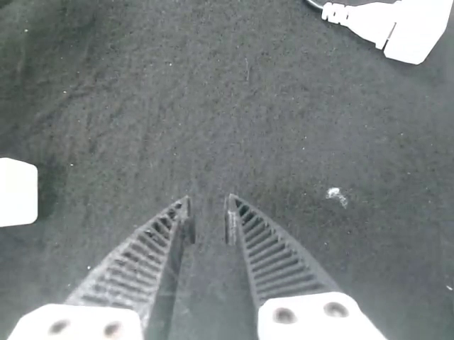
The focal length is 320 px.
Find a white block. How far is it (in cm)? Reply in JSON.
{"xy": [15, 190], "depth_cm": 14.7}
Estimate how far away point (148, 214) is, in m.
0.16
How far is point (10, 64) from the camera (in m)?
0.18
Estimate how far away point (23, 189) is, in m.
0.15
